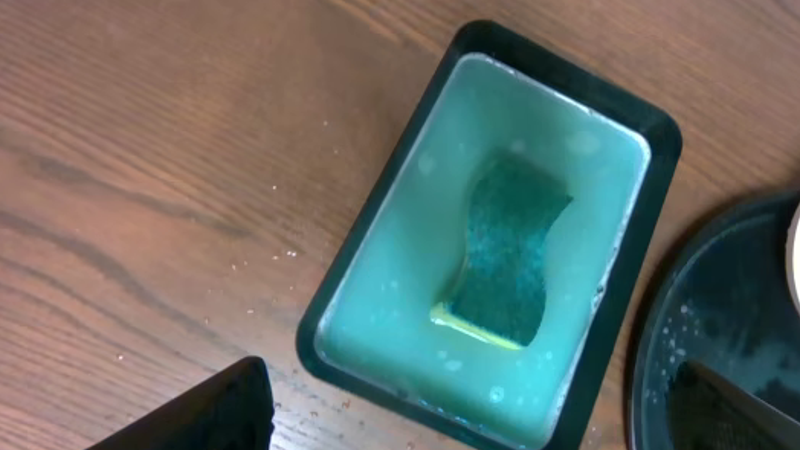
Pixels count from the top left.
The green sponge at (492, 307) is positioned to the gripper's right.
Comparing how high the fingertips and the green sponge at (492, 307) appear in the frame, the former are lower.
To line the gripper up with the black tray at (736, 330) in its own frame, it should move 20.4 cm to the right and 17.7 cm down.
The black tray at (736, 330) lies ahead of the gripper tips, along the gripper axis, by 23.0 cm.
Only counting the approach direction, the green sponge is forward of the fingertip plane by 19.3 cm.
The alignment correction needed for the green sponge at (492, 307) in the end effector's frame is 1.4 cm to the right and 12.7 cm down.
